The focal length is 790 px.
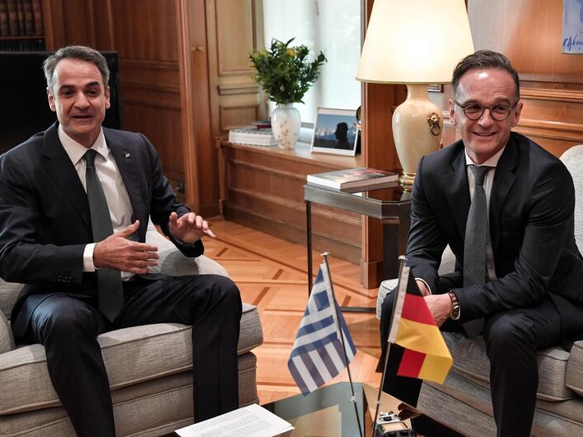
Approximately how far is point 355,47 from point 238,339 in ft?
8.65

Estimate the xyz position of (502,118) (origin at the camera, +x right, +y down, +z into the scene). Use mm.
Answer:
(553, -262, 2071)

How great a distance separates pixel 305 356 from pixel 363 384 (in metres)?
0.43

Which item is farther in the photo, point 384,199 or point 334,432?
point 384,199

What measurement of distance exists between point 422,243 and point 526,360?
49 centimetres

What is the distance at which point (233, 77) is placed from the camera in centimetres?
513

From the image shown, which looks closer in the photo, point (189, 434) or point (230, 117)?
point (189, 434)

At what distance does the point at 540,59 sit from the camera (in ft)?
9.55

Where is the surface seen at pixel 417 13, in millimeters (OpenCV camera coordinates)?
(461, -748, 2879)

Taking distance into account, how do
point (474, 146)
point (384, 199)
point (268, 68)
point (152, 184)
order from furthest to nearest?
point (268, 68), point (384, 199), point (152, 184), point (474, 146)

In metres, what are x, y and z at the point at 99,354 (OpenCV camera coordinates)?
(-0.49, 0.35, 2.02)

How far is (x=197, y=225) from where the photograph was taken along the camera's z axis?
7.55ft

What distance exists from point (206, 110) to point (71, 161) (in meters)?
2.85

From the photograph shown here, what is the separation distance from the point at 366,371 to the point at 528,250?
1.01m

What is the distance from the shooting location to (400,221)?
9.66 ft

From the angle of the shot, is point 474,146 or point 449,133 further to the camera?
point 449,133

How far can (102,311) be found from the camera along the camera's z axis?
7.28ft

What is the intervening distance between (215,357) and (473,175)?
2.84ft

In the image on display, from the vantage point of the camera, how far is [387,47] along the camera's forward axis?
293 centimetres

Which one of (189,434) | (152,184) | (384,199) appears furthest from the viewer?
(384,199)

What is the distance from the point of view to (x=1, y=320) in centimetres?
208

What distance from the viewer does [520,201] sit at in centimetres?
205

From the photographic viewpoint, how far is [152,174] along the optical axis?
8.18 ft
